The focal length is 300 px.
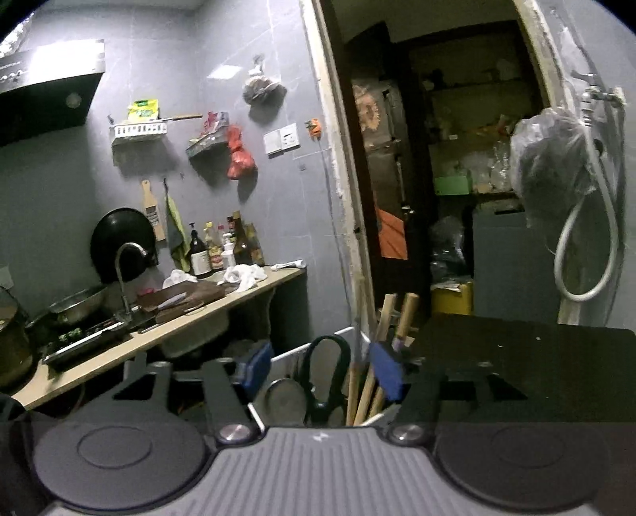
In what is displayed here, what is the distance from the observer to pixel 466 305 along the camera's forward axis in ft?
5.35

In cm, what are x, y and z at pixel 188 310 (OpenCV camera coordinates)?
(-43.3, 10.4, 88.4)

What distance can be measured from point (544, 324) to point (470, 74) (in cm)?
187.0

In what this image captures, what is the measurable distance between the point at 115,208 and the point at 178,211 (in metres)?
0.32

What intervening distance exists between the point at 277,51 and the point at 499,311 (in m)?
1.42

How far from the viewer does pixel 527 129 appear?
44.5cm

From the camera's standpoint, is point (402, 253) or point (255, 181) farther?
point (402, 253)

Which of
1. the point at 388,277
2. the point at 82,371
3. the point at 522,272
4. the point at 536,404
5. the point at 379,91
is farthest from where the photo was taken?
the point at 388,277

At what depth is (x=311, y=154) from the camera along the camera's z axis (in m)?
1.00

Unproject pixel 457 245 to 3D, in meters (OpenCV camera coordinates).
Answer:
(0.853, -0.204, 1.711)

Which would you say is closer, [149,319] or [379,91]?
[149,319]

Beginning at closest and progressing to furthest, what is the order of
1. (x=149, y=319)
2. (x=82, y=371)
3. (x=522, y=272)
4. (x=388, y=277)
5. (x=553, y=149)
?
(x=553, y=149), (x=82, y=371), (x=149, y=319), (x=522, y=272), (x=388, y=277)

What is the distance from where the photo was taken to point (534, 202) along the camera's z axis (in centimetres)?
52.1

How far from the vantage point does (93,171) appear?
3.054ft

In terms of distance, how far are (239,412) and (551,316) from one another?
1285mm

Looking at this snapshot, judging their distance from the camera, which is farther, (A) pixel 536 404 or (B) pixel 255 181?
(B) pixel 255 181

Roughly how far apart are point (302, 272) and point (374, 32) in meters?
1.55

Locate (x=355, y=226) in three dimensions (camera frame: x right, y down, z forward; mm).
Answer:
(118, -183, 1018)

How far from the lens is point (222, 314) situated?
3.452 feet

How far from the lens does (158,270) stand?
1232mm

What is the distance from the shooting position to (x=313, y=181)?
1.03 meters

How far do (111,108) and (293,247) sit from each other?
111.0 centimetres

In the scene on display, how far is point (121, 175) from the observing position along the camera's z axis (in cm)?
104.2
